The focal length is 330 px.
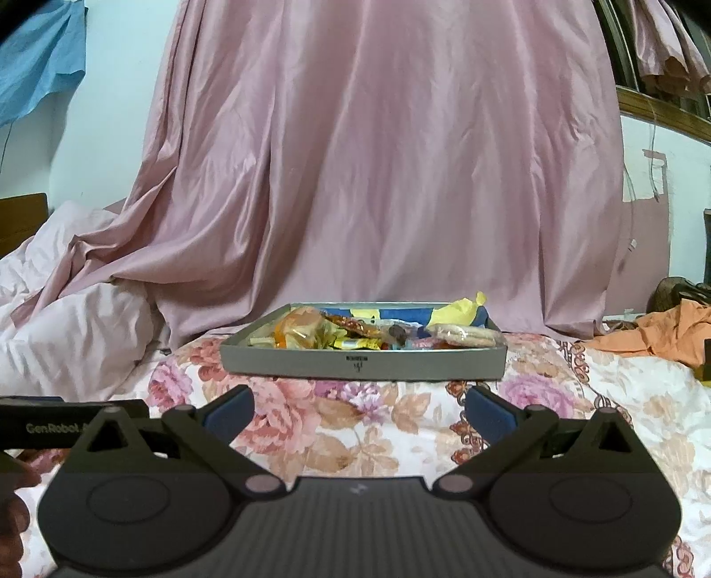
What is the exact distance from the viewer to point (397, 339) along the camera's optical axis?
403 millimetres

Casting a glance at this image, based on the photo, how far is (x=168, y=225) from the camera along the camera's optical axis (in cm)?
59.5

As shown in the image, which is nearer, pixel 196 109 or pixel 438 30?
pixel 438 30

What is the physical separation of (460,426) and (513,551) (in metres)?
0.324

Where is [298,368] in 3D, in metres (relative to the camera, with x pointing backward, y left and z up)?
(-0.377, 0.072, -0.071)

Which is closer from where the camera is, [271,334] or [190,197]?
[271,334]

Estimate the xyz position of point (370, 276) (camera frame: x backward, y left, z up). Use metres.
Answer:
(-0.660, -0.021, 0.064)

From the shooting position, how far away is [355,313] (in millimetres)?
606

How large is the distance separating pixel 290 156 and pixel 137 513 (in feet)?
1.987

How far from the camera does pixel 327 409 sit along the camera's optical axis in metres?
0.370

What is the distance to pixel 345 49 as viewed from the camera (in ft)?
1.825

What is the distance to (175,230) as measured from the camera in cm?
59.1

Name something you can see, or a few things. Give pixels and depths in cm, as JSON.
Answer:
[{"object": "flowered bedspread", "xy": [356, 427], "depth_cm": 36.6}, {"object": "yellow packet", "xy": [358, 343], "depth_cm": 36.8}, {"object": "hanging pink curtain", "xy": [382, 178], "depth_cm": 60.8}]

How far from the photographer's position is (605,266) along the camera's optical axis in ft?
1.874

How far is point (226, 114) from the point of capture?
57.4cm

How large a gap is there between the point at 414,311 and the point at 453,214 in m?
0.204

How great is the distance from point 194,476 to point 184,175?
68.4 cm
